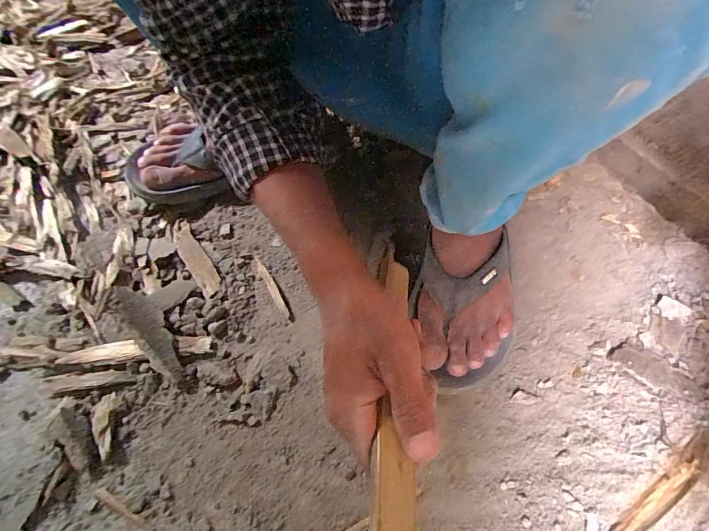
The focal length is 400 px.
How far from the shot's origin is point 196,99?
1.066 feet

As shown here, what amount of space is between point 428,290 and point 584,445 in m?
0.208

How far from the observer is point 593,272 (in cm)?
45.4

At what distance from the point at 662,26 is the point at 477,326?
31.1 centimetres

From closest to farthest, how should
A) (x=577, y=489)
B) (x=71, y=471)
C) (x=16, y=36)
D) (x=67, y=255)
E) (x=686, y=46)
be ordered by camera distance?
(x=686, y=46) < (x=577, y=489) < (x=71, y=471) < (x=67, y=255) < (x=16, y=36)

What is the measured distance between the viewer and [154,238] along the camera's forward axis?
522mm

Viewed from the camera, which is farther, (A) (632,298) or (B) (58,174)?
(B) (58,174)

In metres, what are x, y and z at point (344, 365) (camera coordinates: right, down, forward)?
(-0.005, 0.061, 0.247)

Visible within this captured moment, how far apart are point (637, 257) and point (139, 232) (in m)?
0.615

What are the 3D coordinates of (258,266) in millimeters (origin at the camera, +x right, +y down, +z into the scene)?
(-112, 1, 491)

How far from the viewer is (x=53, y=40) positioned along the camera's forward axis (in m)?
0.752

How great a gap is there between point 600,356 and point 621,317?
0.183 ft

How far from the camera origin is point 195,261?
0.493 m

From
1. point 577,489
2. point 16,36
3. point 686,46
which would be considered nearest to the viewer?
point 686,46

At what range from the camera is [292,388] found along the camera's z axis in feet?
1.387

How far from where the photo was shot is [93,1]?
0.804 metres

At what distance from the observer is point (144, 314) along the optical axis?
459 millimetres

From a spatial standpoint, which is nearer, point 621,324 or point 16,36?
point 621,324

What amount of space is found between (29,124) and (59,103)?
0.060 meters

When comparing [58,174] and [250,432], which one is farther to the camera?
[58,174]

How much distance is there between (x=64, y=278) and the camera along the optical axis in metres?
0.506

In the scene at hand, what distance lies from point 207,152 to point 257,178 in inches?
9.45

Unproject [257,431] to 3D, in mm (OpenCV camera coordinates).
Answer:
(-94, 164, 408)
